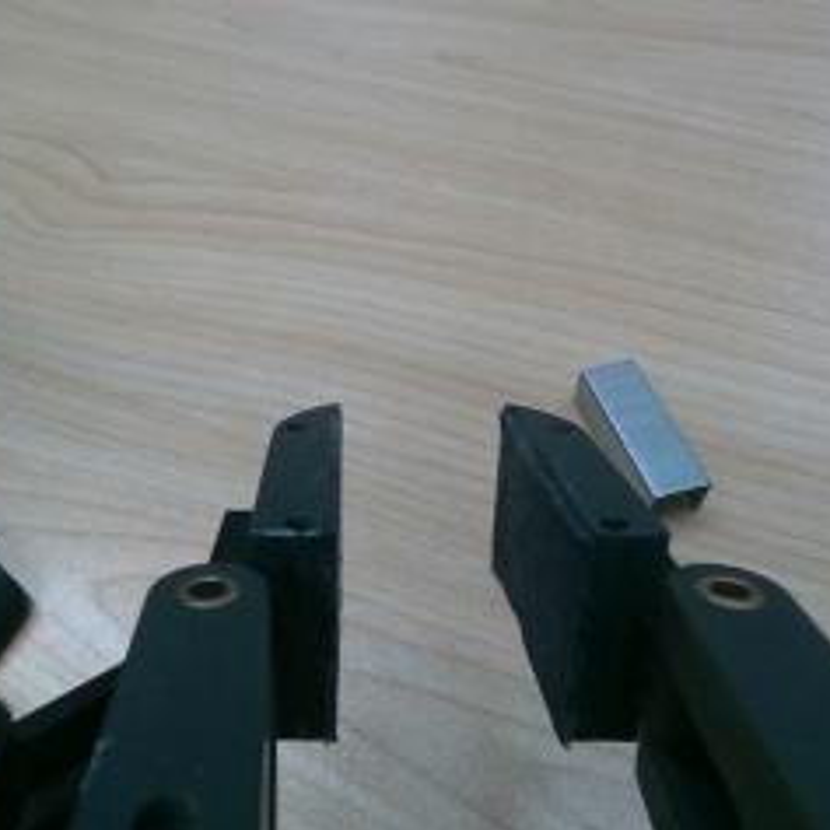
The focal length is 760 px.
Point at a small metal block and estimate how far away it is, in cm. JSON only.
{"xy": [639, 436], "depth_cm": 15.5}
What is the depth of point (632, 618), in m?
0.074
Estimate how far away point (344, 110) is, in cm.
25.7
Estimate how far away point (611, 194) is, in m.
0.220
